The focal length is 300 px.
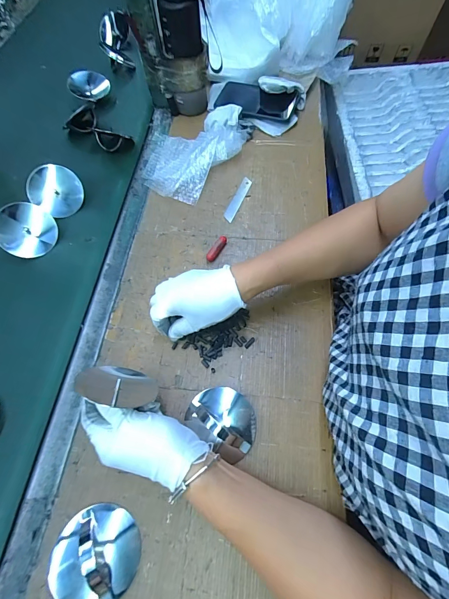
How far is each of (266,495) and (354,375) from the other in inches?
5.88

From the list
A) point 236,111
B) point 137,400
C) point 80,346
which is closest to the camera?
point 137,400

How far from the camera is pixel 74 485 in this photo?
336 millimetres

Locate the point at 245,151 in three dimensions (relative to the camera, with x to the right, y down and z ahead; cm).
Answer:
(4.1, -28.6, 57.8)

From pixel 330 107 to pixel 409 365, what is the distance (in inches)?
28.90

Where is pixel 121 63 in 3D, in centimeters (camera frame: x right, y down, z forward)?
(-24.5, -55.7, 70.9)

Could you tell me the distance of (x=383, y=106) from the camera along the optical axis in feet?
2.463

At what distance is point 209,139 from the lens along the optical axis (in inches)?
21.20

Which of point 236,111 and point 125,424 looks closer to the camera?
point 125,424

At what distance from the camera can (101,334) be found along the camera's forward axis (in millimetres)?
420

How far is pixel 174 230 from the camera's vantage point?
0.500 metres

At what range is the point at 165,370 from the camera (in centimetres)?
39.3

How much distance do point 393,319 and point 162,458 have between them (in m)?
0.233

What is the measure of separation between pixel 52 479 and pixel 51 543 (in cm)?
6.0

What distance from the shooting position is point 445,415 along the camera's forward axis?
161 millimetres

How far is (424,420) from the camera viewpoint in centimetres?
16.9

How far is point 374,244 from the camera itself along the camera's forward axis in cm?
35.9

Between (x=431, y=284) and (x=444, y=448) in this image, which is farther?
(x=431, y=284)

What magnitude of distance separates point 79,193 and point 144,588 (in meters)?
0.546

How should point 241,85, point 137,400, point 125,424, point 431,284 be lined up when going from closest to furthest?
point 431,284 < point 125,424 < point 137,400 < point 241,85

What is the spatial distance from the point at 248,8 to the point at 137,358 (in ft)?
2.281

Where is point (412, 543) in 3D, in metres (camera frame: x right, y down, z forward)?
(0.108, 0.140, 0.172)

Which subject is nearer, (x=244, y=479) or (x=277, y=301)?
(x=244, y=479)
